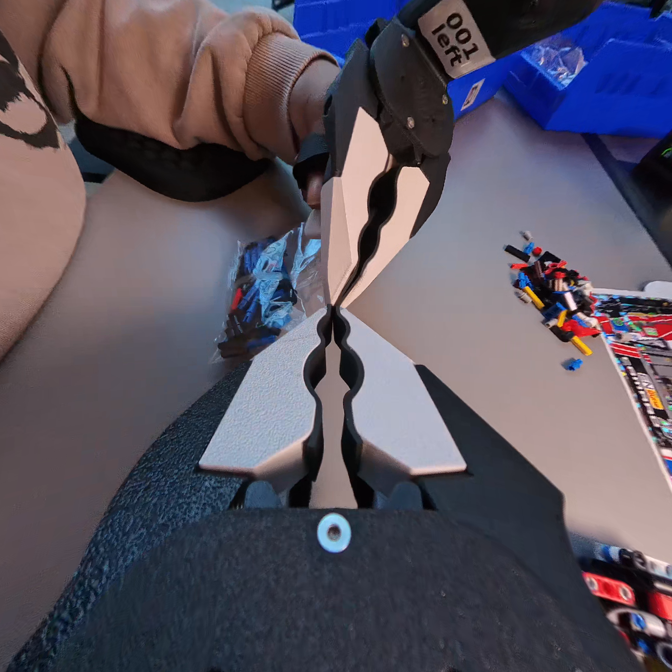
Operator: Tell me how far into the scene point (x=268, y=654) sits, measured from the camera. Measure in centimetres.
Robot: around 3.8 centimeters
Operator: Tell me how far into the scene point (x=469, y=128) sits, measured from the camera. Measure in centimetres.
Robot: around 40.3 centimeters
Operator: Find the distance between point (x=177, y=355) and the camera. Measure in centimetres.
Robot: around 18.5 centimeters
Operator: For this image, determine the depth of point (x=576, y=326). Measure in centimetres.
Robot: around 23.7 centimeters
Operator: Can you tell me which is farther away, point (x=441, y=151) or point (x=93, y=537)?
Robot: point (x=441, y=151)
